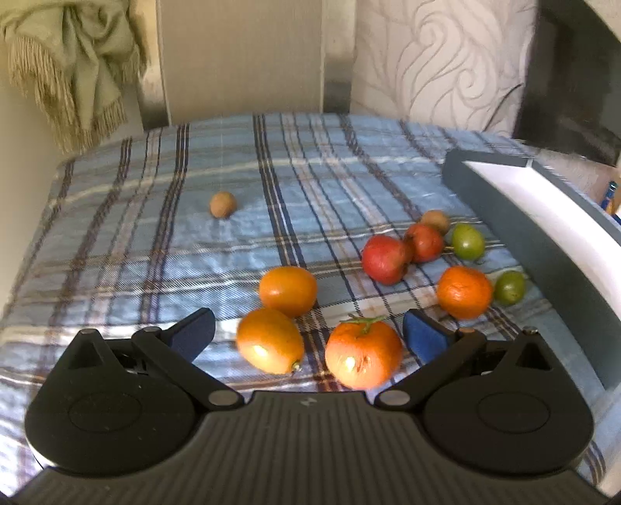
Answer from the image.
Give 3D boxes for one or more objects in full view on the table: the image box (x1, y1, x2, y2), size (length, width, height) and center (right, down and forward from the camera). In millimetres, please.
red fruit: [362, 235, 411, 285]; [31, 21, 26]; [49, 9, 192] mm

